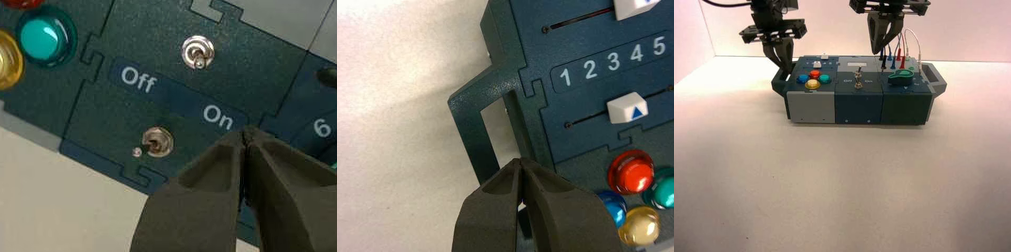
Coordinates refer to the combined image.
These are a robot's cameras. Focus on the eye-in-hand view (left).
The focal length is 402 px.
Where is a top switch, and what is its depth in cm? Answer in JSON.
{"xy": [198, 52], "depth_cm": 20.4}
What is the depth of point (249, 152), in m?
0.12
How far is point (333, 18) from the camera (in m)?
0.20
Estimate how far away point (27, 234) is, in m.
0.33
